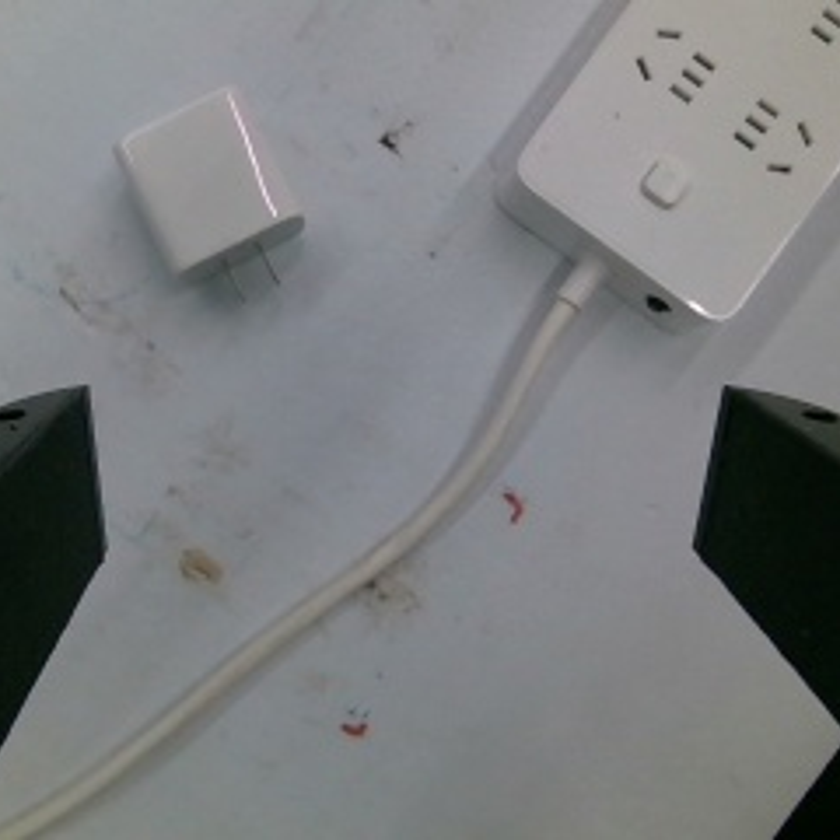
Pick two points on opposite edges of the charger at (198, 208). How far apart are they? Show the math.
Real size ≈ 4.4 cm
Endpoints: (151, 232), (277, 169)
Size in the image = √((277 - 151)² + (232 - 169)²) = 141 px
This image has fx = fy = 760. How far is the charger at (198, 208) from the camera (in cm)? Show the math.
Depth = focal length · real size / size in the image = 760 · 4.4 / 141 = 23.7 cm
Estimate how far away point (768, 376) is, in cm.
26.7
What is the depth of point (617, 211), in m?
0.239
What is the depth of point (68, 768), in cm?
26.8
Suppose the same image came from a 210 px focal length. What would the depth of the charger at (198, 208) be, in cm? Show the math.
Depth = focal length · real size / size in the image = 210 · 4.4 / 141 = 6.6 cm
